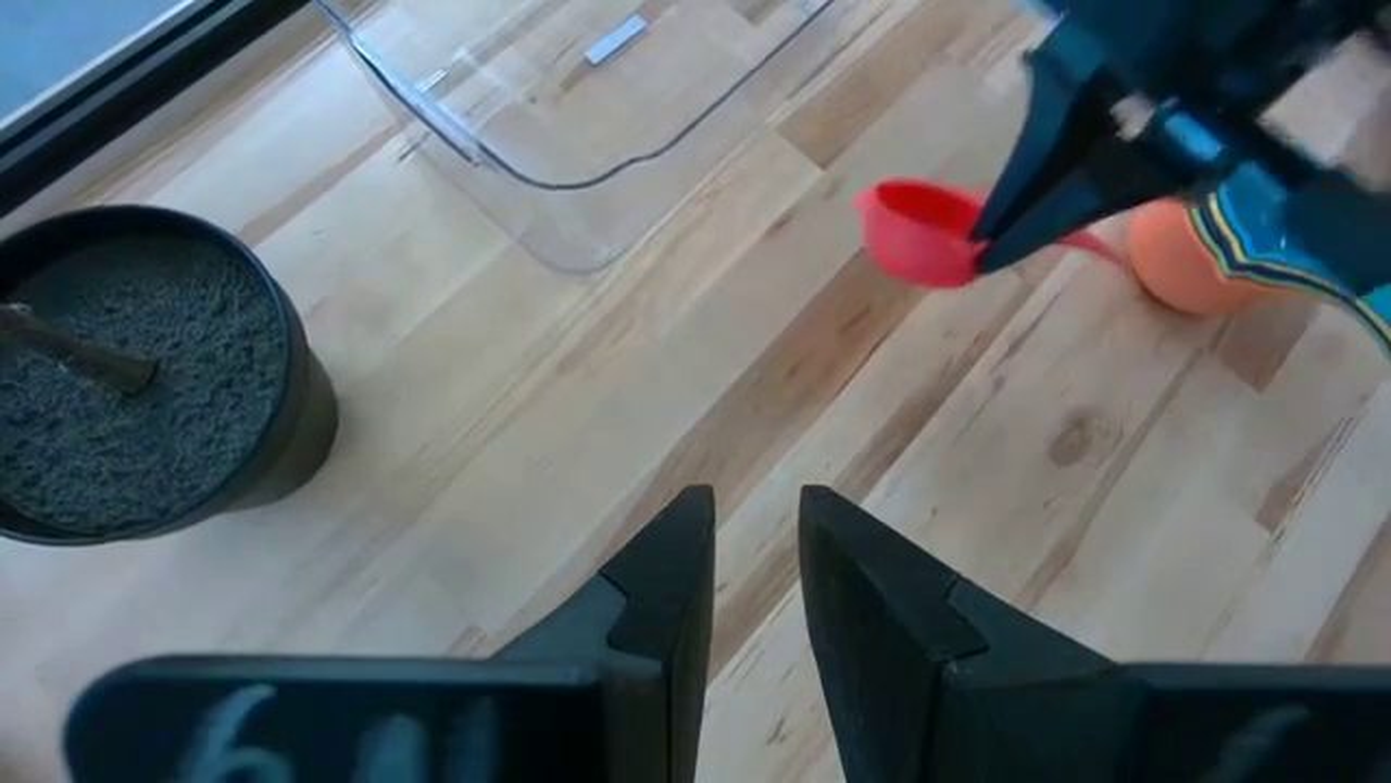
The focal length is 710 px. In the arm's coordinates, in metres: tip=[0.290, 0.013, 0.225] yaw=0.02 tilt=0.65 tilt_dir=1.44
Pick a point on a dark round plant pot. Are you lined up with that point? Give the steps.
Dark round plant pot: at (83, 227)
Spot straight below the gripper: (669, 580)
Gap right in the image: about -0.220 m
Gap up in the image: about 0.119 m
Image right, in the arm's axes = (cos(yaw), sin(yaw)) = (cos(0.02), sin(0.02)) = (1.000, 0.020)
Image up, in the arm's axes = (-sin(yaw), cos(yaw)) = (-0.020, 1.000)
Move = gap right * image right + gap up * image up = -0.220 * (1.000, 0.020) + 0.119 * (-0.020, 1.000) = (-0.222, 0.115) m
Target = tip + move = (0.290, 0.013) + (-0.222, 0.115) = (0.068, 0.128) m
Length of the move = sqrt((-0.222)^2 + 0.115^2) = 0.250 m
Lined up (within 0.02 m)? 0.250 >= 0.02, so no
